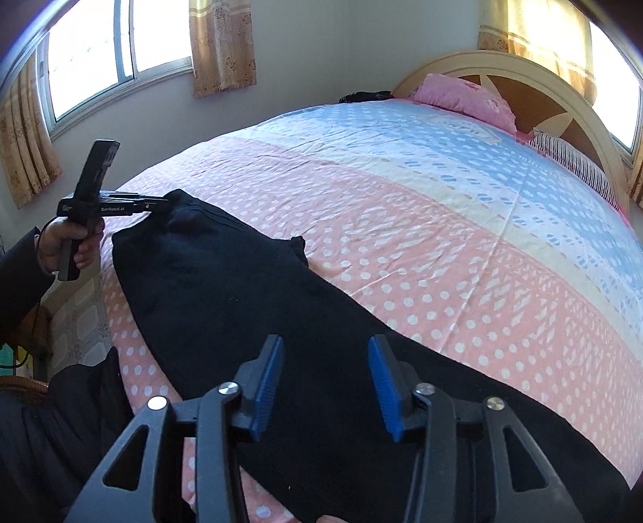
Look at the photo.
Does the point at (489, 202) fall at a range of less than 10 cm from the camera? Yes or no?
No.
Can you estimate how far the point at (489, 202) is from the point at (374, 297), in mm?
305 mm or so.
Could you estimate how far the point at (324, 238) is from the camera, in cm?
Estimated at 27.7 cm.
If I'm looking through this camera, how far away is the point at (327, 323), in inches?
It's about 7.3 in away.
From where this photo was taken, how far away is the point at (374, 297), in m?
Somewhere near 0.221 m.
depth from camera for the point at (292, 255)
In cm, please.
It's 22.9 cm away.
